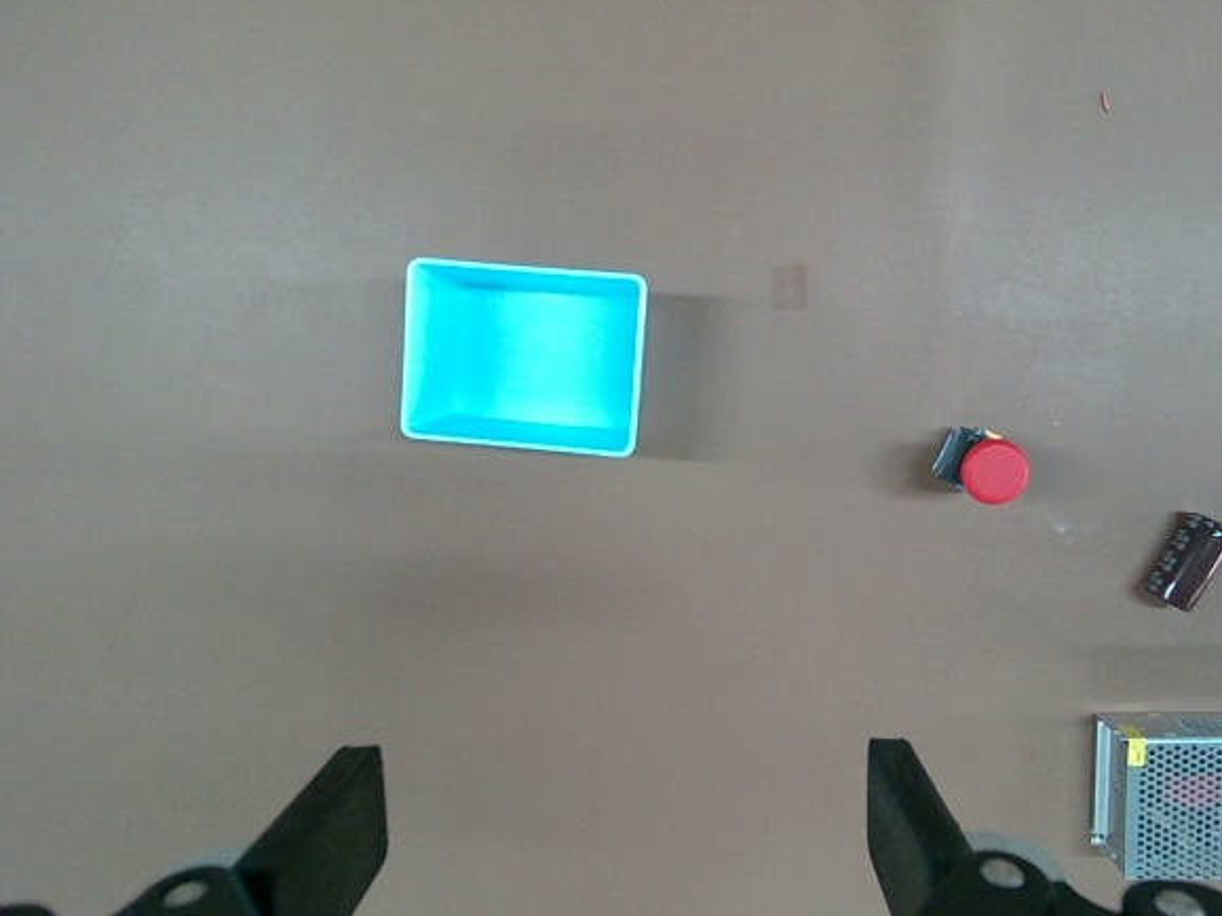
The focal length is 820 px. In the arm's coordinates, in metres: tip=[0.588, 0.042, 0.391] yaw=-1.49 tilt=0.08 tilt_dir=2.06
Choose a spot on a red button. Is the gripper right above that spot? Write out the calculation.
Red button: pixel (997, 469)
Going straight down, the gripper lands at: (710, 472)
Gap right in the image ≈ 0.169 m
Gap up in the image ≈ 0.010 m
Image right, in the arm's axes = (cos(yaw), sin(yaw)) = (cos(-1.49), sin(-1.49)) = (0.081, -0.997)
Image up, in the arm's axes = (-sin(yaw), cos(yaw)) = (0.997, 0.081)
Move = gap right × image right + gap up × image up = 0.169 × (0.081, -0.997) + 0.010 × (0.997, 0.081) = (0.024, -0.168) m
New position = tip + move = (0.588, 0.042) + (0.024, -0.168) = (0.612, -0.126) m
Distance to move = √(0.024² + (-0.168)²) = 0.170 m
Lined up (within 0.02 m)? 0.170 ≥ 0.02, so no
